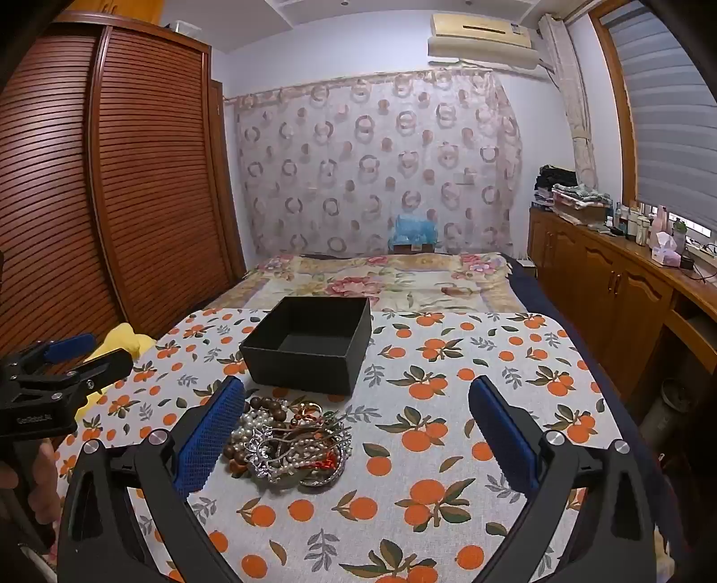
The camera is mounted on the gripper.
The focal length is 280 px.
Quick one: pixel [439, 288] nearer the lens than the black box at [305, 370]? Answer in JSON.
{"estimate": false}
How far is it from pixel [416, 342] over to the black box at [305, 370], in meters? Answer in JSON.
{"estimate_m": 0.157}
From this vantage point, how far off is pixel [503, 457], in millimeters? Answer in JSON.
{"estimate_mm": 71}
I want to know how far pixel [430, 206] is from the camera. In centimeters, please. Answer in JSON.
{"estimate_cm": 200.3}
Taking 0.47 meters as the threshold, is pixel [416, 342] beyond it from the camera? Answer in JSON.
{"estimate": false}
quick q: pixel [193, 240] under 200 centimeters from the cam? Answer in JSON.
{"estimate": true}
